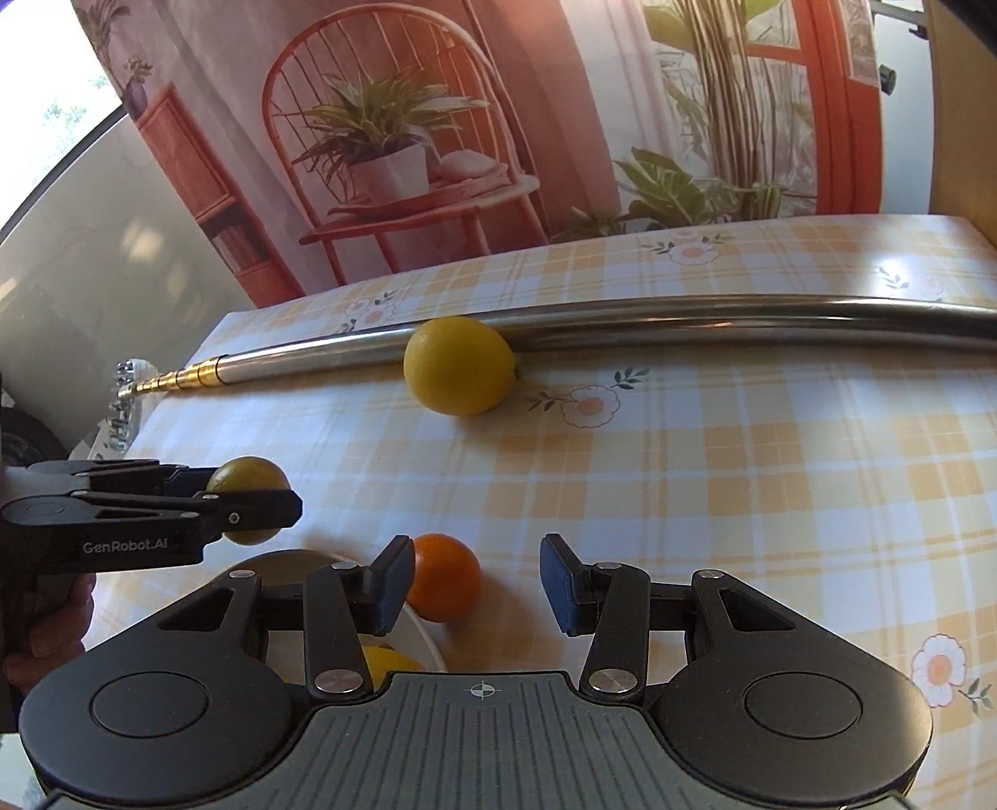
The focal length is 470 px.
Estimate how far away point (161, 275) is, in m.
1.010
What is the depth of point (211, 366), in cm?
40.6
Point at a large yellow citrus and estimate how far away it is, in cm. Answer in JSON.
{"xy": [458, 365], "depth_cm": 23.5}
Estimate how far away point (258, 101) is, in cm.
55.1
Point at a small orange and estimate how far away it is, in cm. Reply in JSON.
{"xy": [446, 583], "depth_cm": 17.4}
